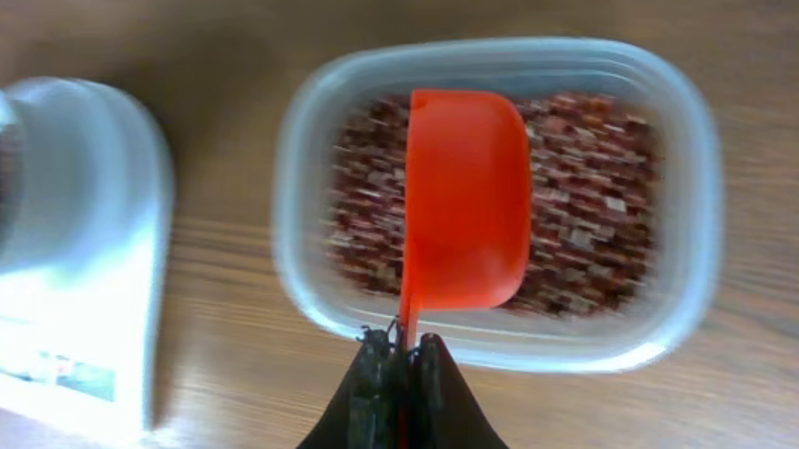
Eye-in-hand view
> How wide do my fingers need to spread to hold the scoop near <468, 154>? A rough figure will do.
3 cm
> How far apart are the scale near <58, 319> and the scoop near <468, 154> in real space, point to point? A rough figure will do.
33 cm
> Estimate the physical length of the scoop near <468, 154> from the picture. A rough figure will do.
5 cm
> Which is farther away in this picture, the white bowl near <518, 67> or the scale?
the scale
